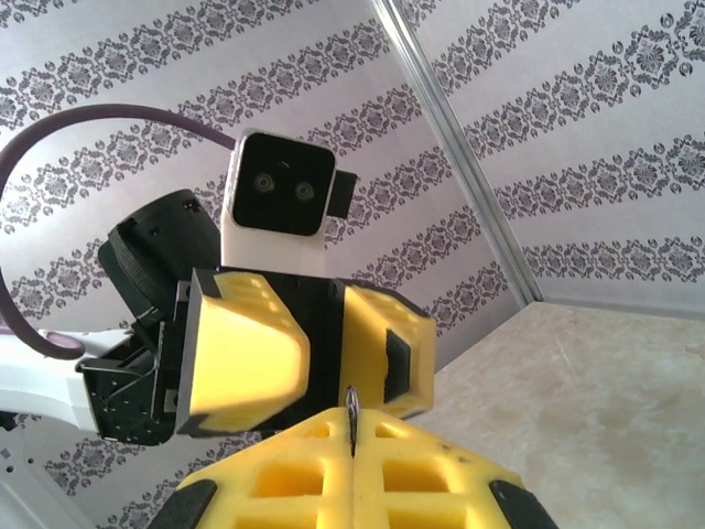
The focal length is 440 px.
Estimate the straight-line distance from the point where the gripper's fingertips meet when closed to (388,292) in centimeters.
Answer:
10.0

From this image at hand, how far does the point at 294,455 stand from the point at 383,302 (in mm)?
102

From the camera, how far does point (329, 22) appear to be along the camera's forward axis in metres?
0.802

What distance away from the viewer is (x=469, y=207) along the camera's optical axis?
0.895 metres

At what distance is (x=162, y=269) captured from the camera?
0.241 metres

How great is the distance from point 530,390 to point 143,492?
0.645m

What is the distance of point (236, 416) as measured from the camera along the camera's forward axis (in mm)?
122

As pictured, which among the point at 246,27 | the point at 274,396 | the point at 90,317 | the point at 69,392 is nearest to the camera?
the point at 274,396

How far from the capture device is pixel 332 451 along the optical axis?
0.236ft

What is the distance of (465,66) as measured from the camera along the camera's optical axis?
755mm

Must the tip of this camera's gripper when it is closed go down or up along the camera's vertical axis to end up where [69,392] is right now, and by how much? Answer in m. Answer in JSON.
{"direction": "down", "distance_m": 0.046}

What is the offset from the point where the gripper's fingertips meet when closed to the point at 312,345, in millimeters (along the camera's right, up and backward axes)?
(-19, 1, -102)

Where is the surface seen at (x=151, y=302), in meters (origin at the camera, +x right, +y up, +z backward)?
(-0.118, -0.020, -0.254)

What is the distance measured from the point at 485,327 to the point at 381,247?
0.283m

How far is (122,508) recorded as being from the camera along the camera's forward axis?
0.711 m

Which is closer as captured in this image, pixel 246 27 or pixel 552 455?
pixel 552 455

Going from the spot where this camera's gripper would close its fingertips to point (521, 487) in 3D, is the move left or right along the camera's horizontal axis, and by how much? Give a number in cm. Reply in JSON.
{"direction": "right", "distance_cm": 2.4}

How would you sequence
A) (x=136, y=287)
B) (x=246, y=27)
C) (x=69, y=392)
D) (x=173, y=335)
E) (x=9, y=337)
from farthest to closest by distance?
(x=246, y=27), (x=9, y=337), (x=69, y=392), (x=136, y=287), (x=173, y=335)

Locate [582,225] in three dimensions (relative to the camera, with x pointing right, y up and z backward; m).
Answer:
(0.381, 0.073, -0.716)

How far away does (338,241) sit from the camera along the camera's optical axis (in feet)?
2.677

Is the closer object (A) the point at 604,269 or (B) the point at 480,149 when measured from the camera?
(A) the point at 604,269

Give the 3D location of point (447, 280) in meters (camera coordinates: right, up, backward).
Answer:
(0.193, -0.023, -0.884)

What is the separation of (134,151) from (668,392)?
825 mm

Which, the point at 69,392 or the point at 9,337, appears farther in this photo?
the point at 9,337

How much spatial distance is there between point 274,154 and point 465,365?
683mm

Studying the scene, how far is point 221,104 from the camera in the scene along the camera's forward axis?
2.462 ft

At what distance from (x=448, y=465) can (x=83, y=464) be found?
826mm
